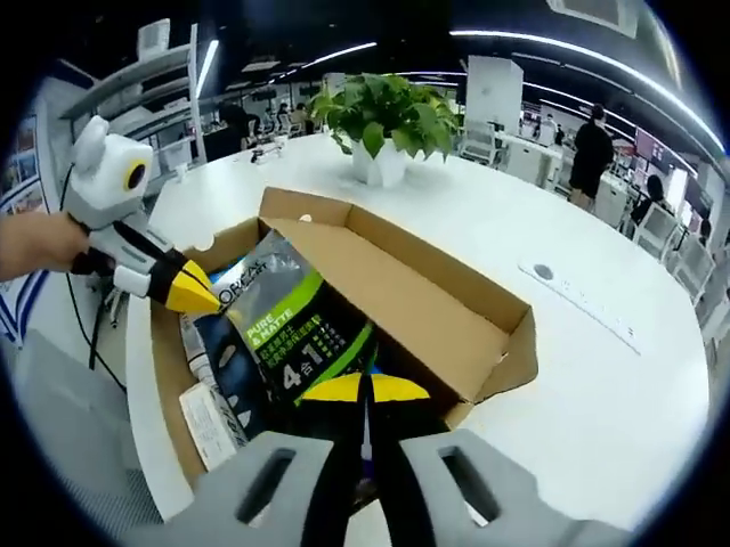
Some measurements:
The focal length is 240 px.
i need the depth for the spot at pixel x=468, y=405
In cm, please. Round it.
The distance between the lens and the spot at pixel x=468, y=405 is 10 centimetres.
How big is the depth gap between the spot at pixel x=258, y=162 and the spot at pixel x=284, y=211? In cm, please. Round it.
The spot at pixel x=258, y=162 is farther from the camera than the spot at pixel x=284, y=211 by 60 centimetres.
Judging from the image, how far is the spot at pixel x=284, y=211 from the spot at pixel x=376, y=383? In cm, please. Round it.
As the crow flies, the spot at pixel x=284, y=211 to the spot at pixel x=376, y=383 is 27 centimetres.
